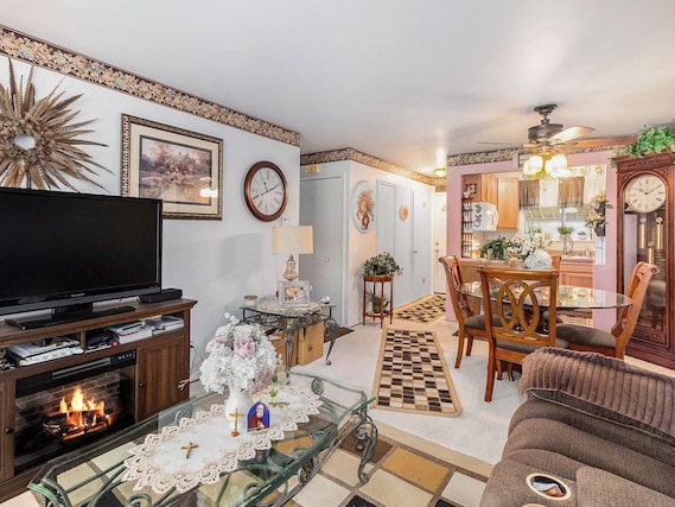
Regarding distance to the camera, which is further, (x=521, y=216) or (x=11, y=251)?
(x=521, y=216)

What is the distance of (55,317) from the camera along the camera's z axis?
199 cm

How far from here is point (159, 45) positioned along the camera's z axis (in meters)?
2.25

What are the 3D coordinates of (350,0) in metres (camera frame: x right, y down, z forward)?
(0.06, -1.25, 1.81)

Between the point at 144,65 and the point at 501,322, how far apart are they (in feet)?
10.7

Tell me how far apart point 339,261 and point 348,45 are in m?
3.10

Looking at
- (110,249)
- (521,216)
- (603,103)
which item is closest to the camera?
(110,249)

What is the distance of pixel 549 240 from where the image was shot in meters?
6.16

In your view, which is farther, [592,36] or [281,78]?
[281,78]

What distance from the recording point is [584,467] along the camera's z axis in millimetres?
1192

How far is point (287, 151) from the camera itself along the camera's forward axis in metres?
4.08

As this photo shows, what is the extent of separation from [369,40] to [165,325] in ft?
7.40

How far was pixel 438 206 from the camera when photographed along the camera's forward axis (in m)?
7.85

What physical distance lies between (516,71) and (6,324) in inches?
138

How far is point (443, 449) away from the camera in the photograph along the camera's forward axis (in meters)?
2.20

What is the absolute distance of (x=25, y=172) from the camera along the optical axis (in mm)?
2122

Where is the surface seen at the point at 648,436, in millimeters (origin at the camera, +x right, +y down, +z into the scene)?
(1229, 723, 1479)

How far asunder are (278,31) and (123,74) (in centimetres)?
131

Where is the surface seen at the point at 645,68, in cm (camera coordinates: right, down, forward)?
(211, -127, 256)

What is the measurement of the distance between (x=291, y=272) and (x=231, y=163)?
1.18 m

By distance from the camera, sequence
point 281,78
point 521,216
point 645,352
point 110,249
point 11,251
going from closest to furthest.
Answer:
point 11,251 → point 110,249 → point 281,78 → point 645,352 → point 521,216

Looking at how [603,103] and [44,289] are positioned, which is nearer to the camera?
[44,289]

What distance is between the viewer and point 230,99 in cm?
314
